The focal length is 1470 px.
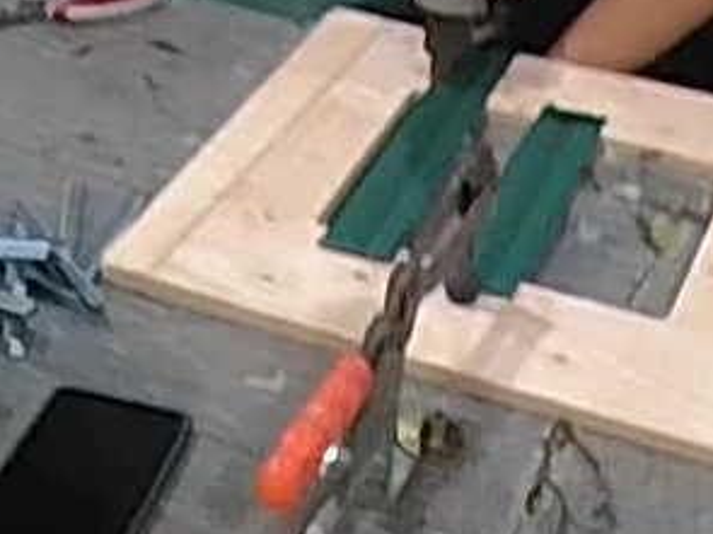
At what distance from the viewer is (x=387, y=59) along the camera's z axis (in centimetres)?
109.6

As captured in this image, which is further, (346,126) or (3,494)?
(346,126)

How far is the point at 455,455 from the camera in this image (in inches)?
29.89

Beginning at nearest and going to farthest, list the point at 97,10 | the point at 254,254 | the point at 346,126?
1. the point at 254,254
2. the point at 346,126
3. the point at 97,10

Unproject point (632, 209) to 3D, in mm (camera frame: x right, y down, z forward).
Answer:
(182, -38, 975)

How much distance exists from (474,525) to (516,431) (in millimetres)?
76

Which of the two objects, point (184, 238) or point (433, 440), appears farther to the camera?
point (184, 238)

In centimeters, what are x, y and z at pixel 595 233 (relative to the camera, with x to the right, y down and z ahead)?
(15.3, -2.2, 94.3)

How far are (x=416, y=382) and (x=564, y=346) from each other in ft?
0.30

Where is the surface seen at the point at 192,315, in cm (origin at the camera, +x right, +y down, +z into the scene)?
(-9.5, 2.8, 84.3)

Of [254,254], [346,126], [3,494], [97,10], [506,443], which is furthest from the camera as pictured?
[97,10]

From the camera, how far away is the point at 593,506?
73.2 centimetres

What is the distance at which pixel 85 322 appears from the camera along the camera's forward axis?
2.689 ft

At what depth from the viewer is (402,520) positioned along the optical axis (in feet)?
2.36

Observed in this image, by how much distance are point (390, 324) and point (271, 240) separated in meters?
0.19

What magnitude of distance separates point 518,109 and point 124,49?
297 millimetres

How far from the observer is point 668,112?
3.512 feet

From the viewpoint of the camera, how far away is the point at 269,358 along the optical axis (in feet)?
2.67

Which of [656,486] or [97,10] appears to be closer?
[656,486]

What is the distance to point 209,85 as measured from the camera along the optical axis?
1070 mm

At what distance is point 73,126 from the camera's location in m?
1.01

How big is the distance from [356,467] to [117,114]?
392 mm

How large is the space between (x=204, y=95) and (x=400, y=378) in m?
0.36
